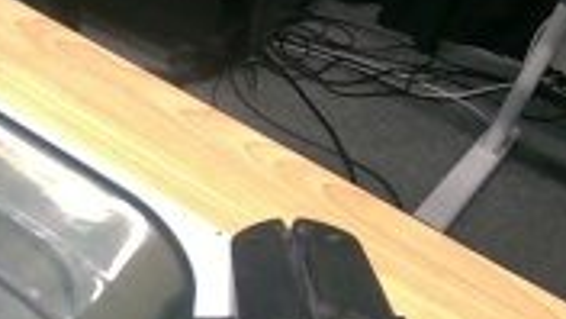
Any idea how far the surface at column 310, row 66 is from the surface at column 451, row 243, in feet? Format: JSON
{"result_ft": 4.8}
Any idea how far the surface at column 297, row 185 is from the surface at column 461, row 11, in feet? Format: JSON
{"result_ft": 5.8}
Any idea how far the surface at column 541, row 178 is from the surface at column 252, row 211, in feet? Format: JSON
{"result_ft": 4.7}
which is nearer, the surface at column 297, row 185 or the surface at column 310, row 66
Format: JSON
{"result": "surface at column 297, row 185"}
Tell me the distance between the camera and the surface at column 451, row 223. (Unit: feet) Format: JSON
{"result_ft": 4.7}
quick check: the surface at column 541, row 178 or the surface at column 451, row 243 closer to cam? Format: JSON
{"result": "surface at column 451, row 243"}
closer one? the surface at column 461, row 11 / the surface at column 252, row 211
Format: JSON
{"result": "surface at column 252, row 211"}
